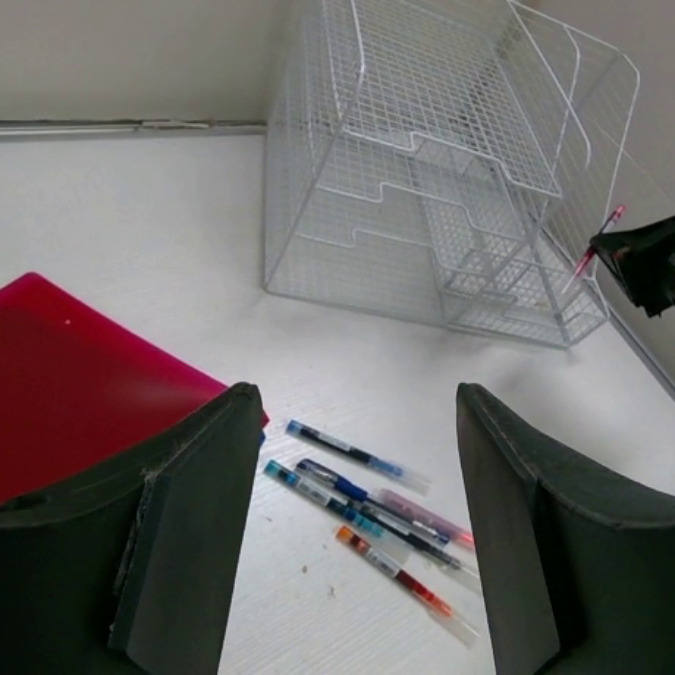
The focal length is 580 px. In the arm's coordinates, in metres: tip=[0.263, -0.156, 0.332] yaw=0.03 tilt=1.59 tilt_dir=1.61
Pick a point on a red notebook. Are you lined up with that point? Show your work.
Red notebook: pixel (28, 389)
Going straight down, the gripper lands at: (177, 649)
Offset right in the picture ≈ -0.145 m
Offset up in the picture ≈ 0.157 m
Picture right, in the arm's axes = (cos(yaw), sin(yaw)) = (cos(0.03), sin(0.03)) = (1.000, 0.030)
Picture up, in the arm's axes = (-sin(yaw), cos(yaw)) = (-0.030, 1.000)
Move = offset right · picture right + offset up · picture up = -0.145 · (1.000, 0.030) + 0.157 · (-0.030, 1.000) = (-0.150, 0.153) m
Goal = tip + move = (0.263, -0.156) + (-0.150, 0.153) = (0.113, -0.003) m
Length of the move = √((-0.150)² + 0.153²) = 0.214 m
Lined up (within 0.02 m)? 0.214 ≥ 0.02, so no
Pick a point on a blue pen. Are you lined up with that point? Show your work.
Blue pen: pixel (402, 476)
Going straight down, the gripper lands at: (177, 649)
Offset right in the picture ≈ 0.168 m
Offset up in the picture ≈ 0.155 m
Picture right, in the arm's axes = (cos(yaw), sin(yaw)) = (cos(0.03), sin(0.03)) = (1.000, 0.030)
Picture up, in the arm's axes = (-sin(yaw), cos(yaw)) = (-0.030, 1.000)
Move = offset right · picture right + offset up · picture up = 0.168 · (1.000, 0.030) + 0.155 · (-0.030, 1.000) = (0.163, 0.160) m
Goal = tip + move = (0.263, -0.156) + (0.163, 0.160) = (0.426, 0.004) m
Length of the move = √(0.163² + 0.160²) = 0.228 m
Lined up (within 0.02 m)? 0.228 ≥ 0.02, so no
